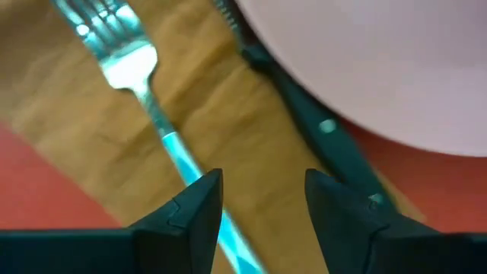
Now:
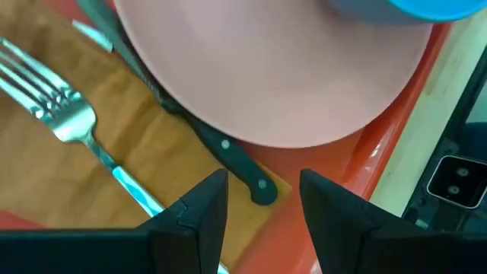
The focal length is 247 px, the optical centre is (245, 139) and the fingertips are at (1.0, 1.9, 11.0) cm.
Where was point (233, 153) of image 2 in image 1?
[336, 142]
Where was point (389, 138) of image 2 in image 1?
out of view
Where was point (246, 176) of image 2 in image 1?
[351, 180]
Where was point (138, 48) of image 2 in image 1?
out of view
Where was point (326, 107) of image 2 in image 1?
out of view
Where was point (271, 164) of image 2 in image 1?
[394, 173]
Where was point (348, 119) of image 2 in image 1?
out of view
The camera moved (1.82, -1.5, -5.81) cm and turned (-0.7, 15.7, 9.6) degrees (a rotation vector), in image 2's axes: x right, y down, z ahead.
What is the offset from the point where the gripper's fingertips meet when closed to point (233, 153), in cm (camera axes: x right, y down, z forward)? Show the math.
In image 1: (336, 142)
Lens distortion: small
With the camera's turn undone = (336, 142) rotated by (0.7, -15.7, -9.6) degrees = (264, 130)
Parallax in x = 264 − 233 = 31 px
Pixels from centre = 264 − 245 = 19 px
Depth = (focal length × move right − pixels from centre × move ahead) / parallax = (247 × 1.82 − 19 × (-5.81)) / 31 = (449.54 − (-110.39)) / 31 = 559.93 / 31 = 18.1 cm
Right of the camera = (x − centre x) × depth / focal length = (233 − 245) × 18.1 / 247 = -0.9 cm
Down from the camera = (y − centre y) × depth / focal length = (153 − 139) × 18.1 / 247 = 1.0 cm
From the fingertips = (right, down, depth) − fingertips = (-0.9, 1.0, 18.1) − (1.0, 1.9, 11.0) = (-1.9, -0.9, 7.1) cm
Between the fingers? no
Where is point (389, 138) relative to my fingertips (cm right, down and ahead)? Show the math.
In image 1: out of view, so can't triangulate
Estimated depth ≈ 22.4 cm
Right of the camera = (x − centre x) × depth / focal length = (389 − 245) × 22.4 / 247 = 13.1 cm
Down from the camera = (y − centre y) × depth / focal length = (138 − 139) × 22.4 / 247 = -0.1 cm
From the fingertips = (right, down, depth) − fingertips = (13.1, -0.1, 22.4) − (1.0, 1.9, 11.0) = (12.1, -2.0, 11.4) cm
Between the fingers? no
